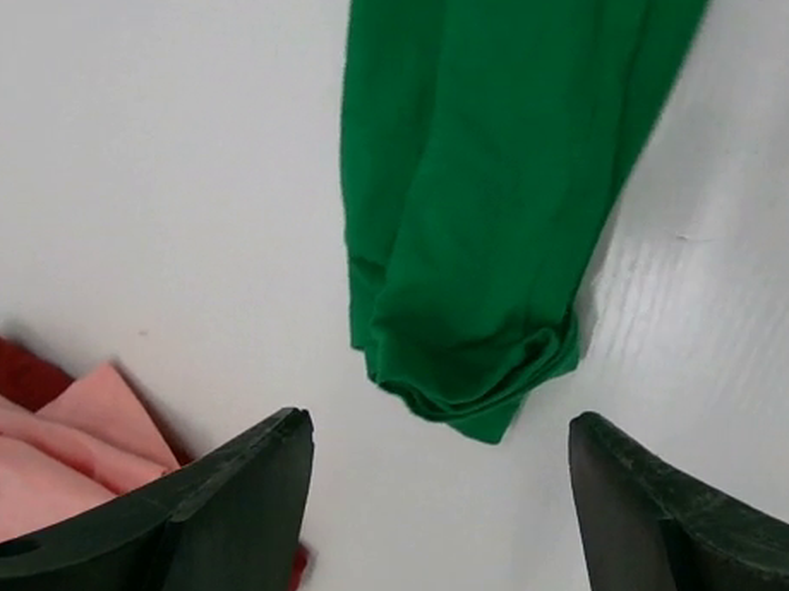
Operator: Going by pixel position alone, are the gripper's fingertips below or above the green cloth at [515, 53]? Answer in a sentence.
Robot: The gripper's fingertips appear below the green cloth at [515, 53] in the camera image.
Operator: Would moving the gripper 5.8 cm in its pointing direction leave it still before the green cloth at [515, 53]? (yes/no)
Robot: yes
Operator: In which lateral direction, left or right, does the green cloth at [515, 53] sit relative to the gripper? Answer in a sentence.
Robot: In this image, the green cloth at [515, 53] sits on the gripper's right.
